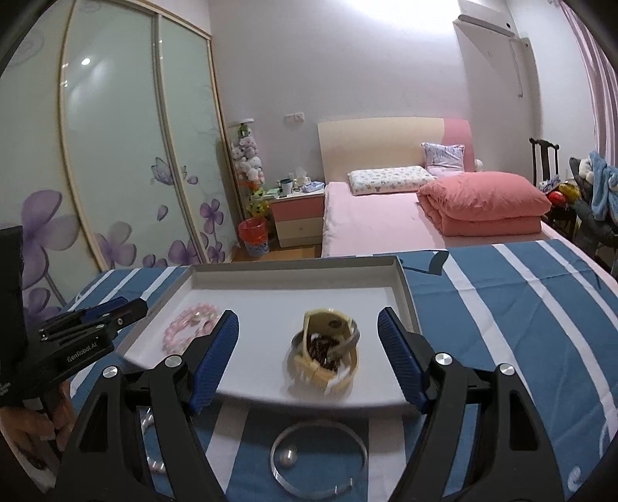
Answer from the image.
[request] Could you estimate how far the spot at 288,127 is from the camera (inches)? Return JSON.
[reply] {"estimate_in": 76.3}
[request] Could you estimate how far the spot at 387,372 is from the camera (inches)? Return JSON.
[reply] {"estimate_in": 7.4}
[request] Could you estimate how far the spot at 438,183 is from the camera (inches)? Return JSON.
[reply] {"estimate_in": 42.2}
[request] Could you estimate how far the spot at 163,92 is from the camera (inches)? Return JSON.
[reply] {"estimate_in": 42.1}
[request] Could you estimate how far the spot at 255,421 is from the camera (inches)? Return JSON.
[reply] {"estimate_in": 6.4}
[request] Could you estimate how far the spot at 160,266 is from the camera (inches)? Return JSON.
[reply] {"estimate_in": 47.1}
